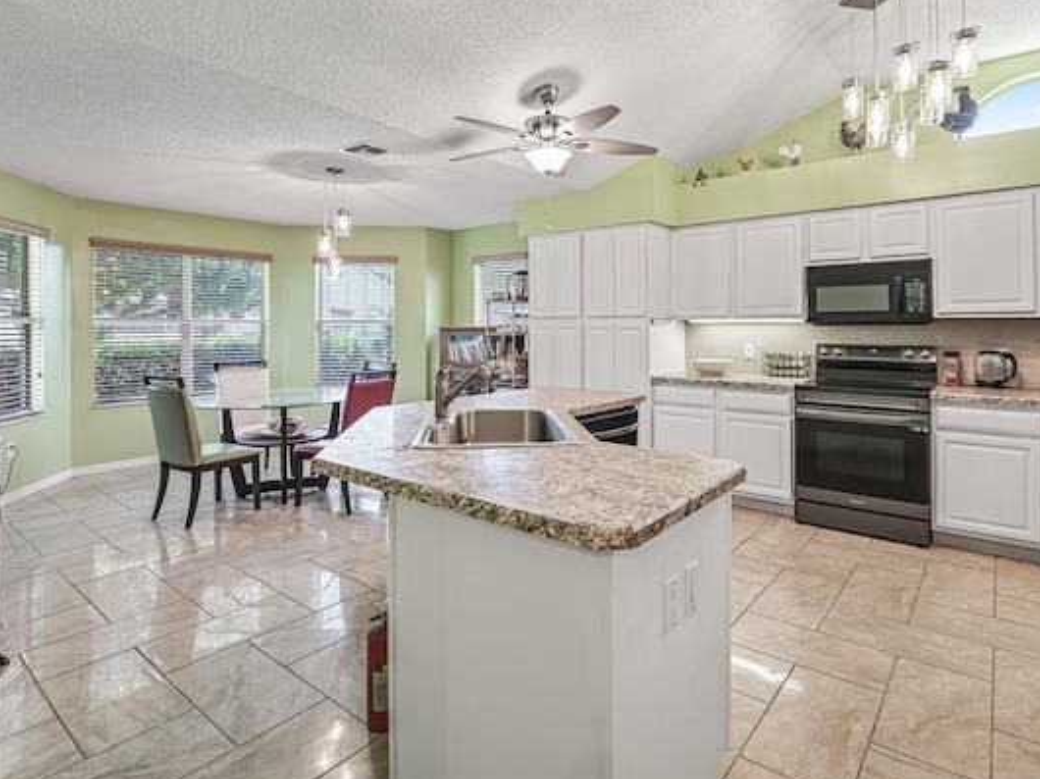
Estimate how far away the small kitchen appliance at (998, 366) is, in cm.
369.1
